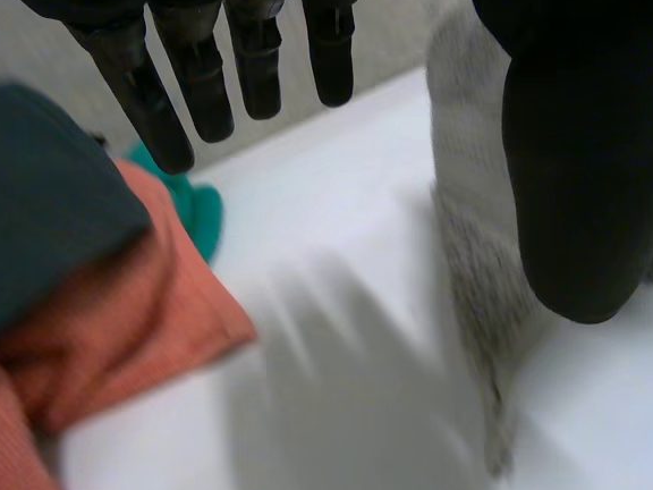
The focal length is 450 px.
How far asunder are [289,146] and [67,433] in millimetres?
426

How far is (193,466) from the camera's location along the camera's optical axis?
0.191 m

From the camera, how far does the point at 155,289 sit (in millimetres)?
268

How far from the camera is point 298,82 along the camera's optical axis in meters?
0.673

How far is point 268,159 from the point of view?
0.569 metres

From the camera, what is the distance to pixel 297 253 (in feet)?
1.033

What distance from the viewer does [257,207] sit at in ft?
1.394

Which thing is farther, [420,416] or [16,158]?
[16,158]

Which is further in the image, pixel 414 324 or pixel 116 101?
pixel 116 101

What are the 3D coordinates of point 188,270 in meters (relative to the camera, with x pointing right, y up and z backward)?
(-0.092, -0.017, -0.301)

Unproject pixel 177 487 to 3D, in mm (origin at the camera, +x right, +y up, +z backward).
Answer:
(-62, -102, -186)

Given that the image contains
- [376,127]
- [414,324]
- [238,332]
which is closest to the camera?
[414,324]

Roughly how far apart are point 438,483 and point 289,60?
62.8 centimetres

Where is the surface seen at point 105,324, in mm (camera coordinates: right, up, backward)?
(-120, -44, -244)

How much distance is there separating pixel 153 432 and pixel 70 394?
0.182ft

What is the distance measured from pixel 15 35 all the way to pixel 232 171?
0.300 m

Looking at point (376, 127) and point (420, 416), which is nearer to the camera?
point (420, 416)

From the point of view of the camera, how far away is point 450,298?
0.219 metres

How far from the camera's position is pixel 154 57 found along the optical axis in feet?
1.965

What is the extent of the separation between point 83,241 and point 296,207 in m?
0.185

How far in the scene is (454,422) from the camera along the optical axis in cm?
16.3

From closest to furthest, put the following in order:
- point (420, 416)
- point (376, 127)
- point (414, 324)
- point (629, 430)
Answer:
point (629, 430) < point (420, 416) < point (414, 324) < point (376, 127)

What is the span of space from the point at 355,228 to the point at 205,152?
424 mm
